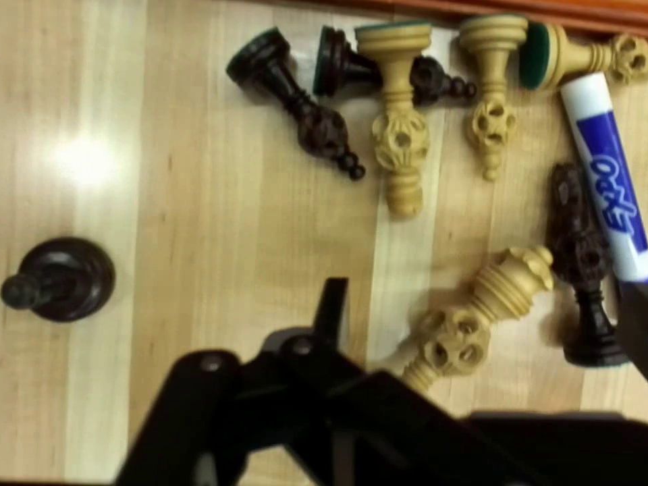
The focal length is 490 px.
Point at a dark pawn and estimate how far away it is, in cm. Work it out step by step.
Position in the image: (72, 281)
Edge pixels: (46, 319), (75, 236)
Size in the image = √((75 − 46)² + (319 − 236)²) = 88 px
Actual size ≈ 3.5 cm
Distance = focal length × actual size ÷ size in the image = 490 × 3.5 ÷ 88 = 19.5 cm
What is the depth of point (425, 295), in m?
0.227
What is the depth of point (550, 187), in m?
0.228
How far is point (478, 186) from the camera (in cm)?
22.5
